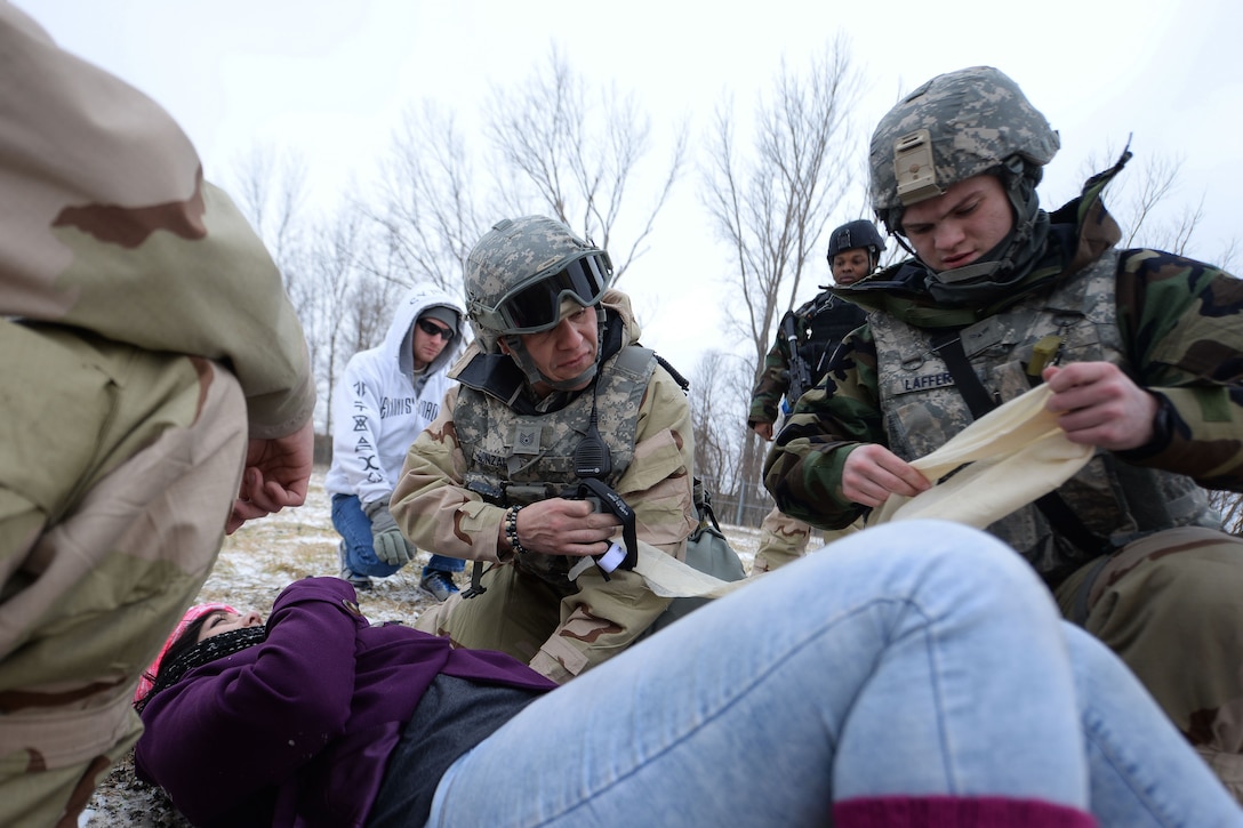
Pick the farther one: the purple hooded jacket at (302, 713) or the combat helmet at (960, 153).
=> the combat helmet
